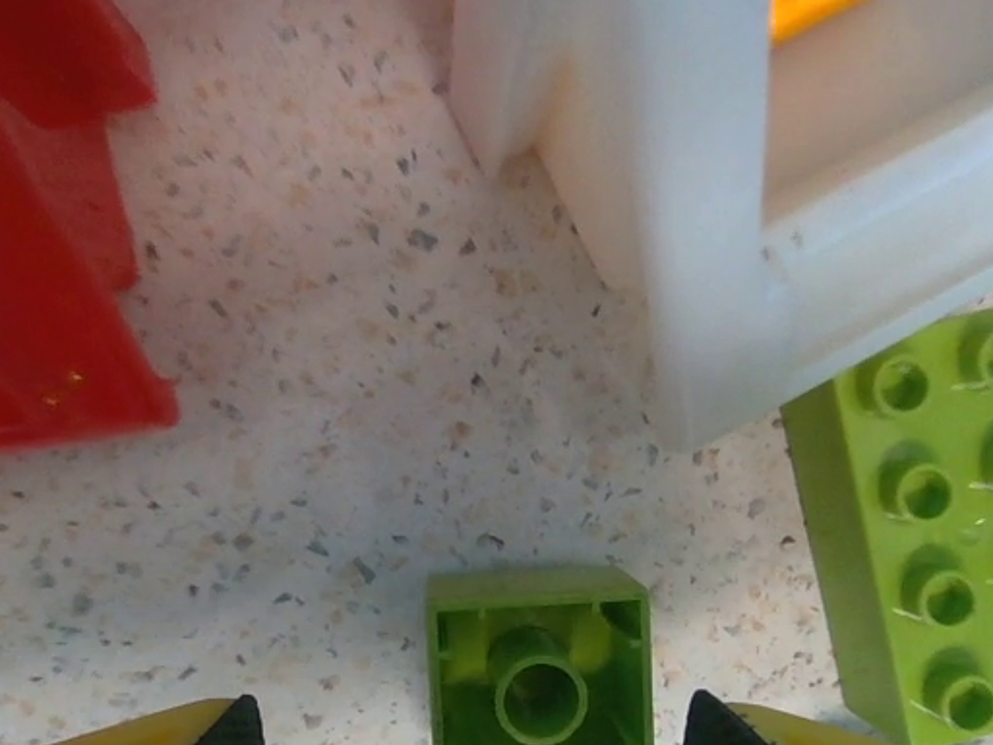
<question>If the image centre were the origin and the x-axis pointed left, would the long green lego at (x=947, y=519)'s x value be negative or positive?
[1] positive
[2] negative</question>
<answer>2</answer>
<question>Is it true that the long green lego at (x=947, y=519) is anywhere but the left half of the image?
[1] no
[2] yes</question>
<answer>2</answer>
